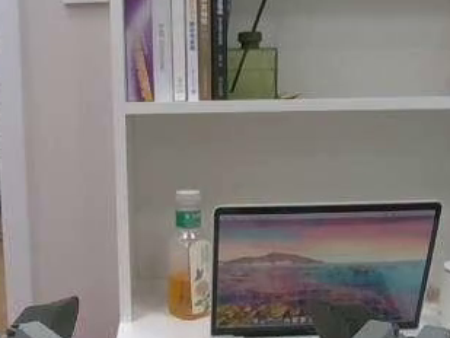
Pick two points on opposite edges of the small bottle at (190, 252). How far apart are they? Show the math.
Real size ~ 20.3 cm
Edges: (190, 190), (190, 318)
Apparent size = 318 - 190 = 128 px
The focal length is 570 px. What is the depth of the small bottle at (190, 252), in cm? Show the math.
Depth = focal length * real size / apparent size = 570 * 20.3 / 128 = 90.4 cm
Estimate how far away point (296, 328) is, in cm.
80.5
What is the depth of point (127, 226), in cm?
88.6
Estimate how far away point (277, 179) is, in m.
1.123
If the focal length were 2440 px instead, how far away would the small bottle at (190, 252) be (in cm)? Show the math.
Depth = focal length * real size / apparent size = 2440 * 20.3 / 128 = 387.0 cm
